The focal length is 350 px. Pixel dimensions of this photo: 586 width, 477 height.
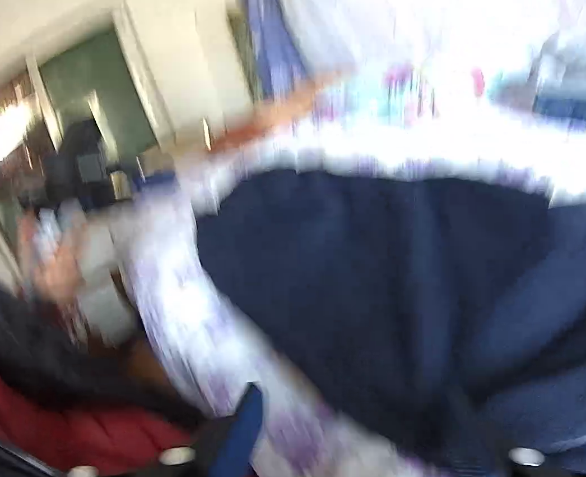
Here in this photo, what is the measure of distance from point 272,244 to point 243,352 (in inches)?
4.10

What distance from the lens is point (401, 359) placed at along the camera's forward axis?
0.514ft

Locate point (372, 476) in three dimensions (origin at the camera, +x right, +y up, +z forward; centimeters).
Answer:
(3.1, -10.0, 11.8)

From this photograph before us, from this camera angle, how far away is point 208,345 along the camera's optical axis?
10.43 inches

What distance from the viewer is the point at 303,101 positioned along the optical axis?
101.5cm

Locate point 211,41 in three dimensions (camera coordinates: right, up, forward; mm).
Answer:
(-511, 1149, 1730)

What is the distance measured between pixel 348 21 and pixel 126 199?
1088 mm

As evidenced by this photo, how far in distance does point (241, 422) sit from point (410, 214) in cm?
18.8

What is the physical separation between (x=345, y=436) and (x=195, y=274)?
10.88 inches

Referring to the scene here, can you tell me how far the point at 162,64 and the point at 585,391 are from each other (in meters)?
2.085

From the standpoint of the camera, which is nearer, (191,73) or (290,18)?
(290,18)

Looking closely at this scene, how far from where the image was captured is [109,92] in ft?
5.282

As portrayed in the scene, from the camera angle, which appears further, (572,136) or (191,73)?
(191,73)

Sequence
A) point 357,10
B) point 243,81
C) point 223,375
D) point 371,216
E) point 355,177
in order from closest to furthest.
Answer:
1. point 223,375
2. point 371,216
3. point 355,177
4. point 357,10
5. point 243,81

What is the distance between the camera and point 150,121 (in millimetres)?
1743

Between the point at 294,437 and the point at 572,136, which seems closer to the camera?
the point at 294,437

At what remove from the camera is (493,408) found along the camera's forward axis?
4.21 inches

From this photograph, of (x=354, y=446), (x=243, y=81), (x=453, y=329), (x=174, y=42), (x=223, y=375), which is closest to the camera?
(x=354, y=446)

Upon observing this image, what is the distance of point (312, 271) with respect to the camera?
0.251m

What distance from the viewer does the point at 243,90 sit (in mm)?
1908

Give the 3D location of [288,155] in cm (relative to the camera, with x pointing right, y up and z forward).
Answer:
(-1.3, 17.6, 71.5)

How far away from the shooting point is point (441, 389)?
0.133m

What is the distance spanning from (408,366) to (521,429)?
0.065 meters
